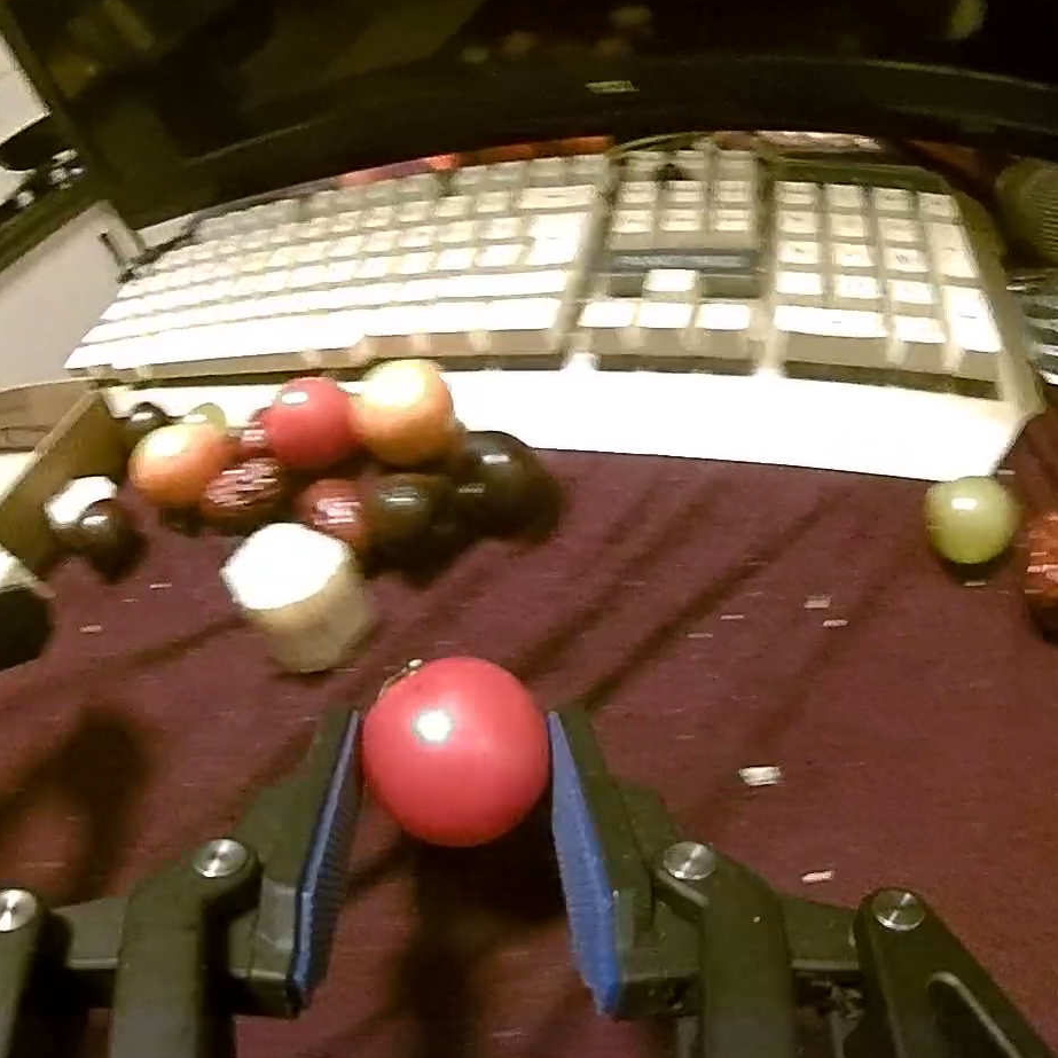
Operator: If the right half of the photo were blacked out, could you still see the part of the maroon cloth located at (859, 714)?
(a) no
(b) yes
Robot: a
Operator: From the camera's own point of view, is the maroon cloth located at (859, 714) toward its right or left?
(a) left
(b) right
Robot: b
